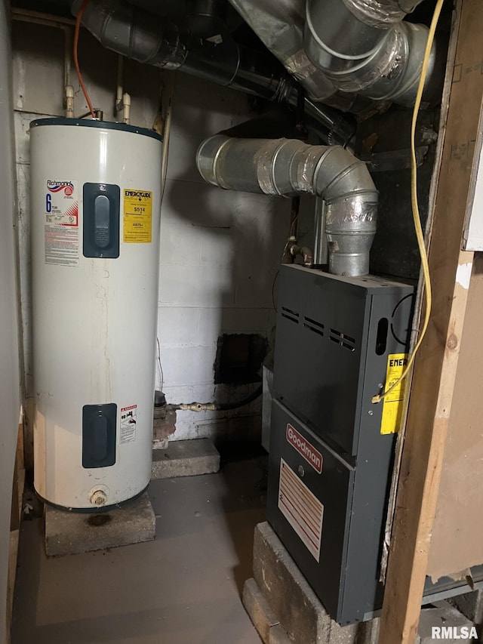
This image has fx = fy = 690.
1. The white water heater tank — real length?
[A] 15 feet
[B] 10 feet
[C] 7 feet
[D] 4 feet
D
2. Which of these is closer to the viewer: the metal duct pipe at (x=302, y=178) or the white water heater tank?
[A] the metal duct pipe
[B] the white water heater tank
A
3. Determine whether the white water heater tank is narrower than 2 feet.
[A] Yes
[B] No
A
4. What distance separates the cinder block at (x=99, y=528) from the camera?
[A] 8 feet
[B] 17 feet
A
